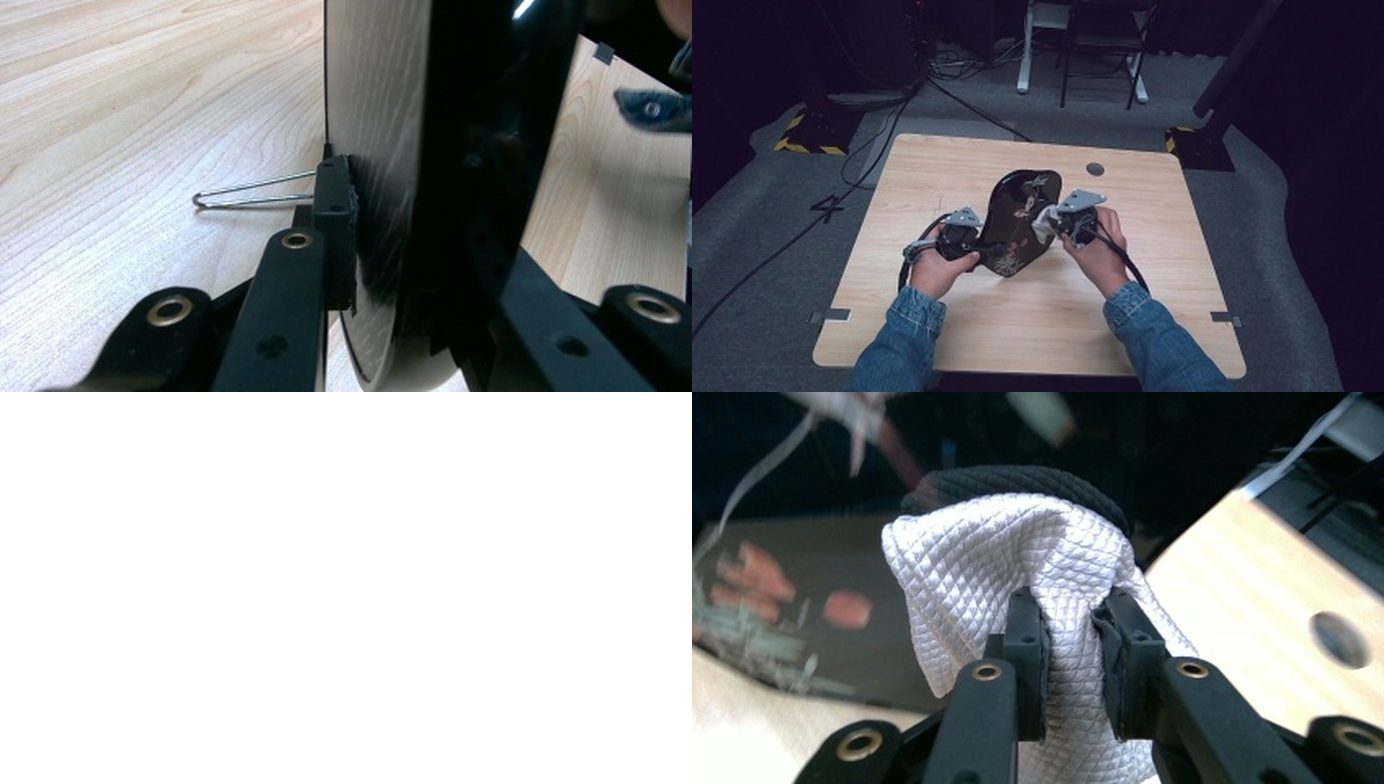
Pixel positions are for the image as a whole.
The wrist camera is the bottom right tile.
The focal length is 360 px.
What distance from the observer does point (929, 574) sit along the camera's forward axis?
8.6cm

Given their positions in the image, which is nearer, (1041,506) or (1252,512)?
(1041,506)

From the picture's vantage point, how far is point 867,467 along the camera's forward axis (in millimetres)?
90

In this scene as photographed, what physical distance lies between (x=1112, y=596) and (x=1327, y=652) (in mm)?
283

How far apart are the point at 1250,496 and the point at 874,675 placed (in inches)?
65.80

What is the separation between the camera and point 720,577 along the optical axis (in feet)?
0.39

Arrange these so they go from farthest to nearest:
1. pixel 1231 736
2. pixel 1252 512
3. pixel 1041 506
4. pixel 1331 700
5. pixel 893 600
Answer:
pixel 1252 512 > pixel 1331 700 > pixel 893 600 > pixel 1041 506 > pixel 1231 736

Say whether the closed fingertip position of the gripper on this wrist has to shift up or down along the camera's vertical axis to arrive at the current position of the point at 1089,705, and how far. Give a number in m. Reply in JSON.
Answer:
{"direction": "down", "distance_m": 0.022}

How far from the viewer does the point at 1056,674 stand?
0.284ft

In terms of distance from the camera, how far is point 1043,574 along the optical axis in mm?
89

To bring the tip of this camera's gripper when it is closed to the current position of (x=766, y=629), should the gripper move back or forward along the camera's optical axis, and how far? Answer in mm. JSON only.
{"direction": "forward", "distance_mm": 27}

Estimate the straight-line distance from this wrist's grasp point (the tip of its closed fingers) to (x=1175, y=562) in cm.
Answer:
20.6

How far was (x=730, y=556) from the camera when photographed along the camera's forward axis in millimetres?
111

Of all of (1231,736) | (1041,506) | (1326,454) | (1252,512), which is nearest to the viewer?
(1231,736)

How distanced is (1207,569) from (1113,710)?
0.25 metres

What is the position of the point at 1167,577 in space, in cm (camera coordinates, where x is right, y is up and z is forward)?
(10.2, 0.8, 27.7)

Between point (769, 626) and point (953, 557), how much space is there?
0.332 ft

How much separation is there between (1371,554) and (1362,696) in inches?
65.14

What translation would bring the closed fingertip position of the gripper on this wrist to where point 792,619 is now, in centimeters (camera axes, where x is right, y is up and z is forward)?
(-10.2, -0.6, 2.1)

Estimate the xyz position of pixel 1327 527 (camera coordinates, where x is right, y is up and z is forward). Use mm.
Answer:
(1222, 250, 1481)

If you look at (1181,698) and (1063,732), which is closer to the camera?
(1181,698)

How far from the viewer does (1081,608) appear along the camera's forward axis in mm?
89

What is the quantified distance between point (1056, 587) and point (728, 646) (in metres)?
0.15

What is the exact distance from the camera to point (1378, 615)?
0.31 m

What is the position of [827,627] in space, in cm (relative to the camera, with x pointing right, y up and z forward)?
(-8.0, -1.6, 13.6)

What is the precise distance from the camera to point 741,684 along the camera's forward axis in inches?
6.88

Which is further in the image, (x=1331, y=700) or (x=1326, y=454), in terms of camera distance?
(x=1326, y=454)
